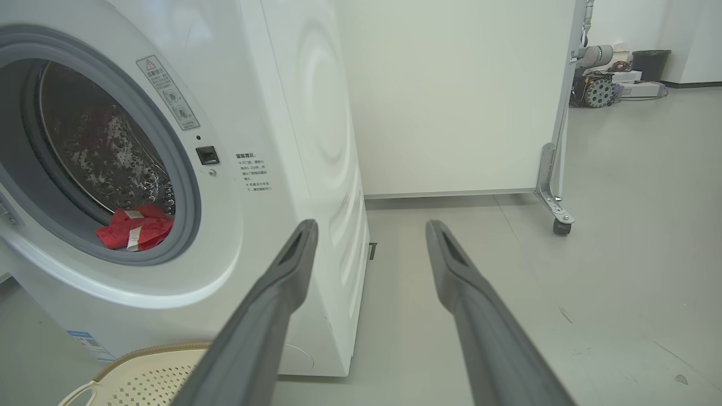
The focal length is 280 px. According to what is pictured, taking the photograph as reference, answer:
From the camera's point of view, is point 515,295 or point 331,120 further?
point 515,295

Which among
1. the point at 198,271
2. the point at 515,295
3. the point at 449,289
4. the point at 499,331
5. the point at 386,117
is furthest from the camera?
the point at 386,117

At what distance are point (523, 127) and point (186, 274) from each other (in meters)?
0.868

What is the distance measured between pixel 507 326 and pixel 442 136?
81.2 cm

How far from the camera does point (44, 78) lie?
1.104 ft

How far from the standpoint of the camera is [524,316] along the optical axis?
55.1 centimetres

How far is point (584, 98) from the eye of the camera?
6.299ft

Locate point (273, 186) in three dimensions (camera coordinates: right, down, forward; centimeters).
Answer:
(-8.3, -3.9, 28.2)

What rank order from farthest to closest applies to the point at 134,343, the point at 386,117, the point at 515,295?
the point at 386,117, the point at 515,295, the point at 134,343

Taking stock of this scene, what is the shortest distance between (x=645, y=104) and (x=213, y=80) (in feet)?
9.039

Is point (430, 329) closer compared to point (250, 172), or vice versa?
point (250, 172)

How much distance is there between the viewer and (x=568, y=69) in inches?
26.28

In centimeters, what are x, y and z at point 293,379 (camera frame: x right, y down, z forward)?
(-11.4, 28.5, 50.6)

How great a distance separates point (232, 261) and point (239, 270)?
0.016 metres

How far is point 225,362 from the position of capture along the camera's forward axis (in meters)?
0.058

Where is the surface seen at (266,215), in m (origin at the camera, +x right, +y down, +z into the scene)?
(-0.096, -0.010, 0.300)

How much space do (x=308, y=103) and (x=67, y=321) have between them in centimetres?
57.9

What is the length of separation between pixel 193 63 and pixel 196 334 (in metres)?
0.392

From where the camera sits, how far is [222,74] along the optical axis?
23.2cm

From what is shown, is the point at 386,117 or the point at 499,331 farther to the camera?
the point at 386,117

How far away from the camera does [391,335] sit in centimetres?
55.7

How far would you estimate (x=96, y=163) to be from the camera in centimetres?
48.1

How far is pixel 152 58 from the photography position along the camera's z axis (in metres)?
0.242
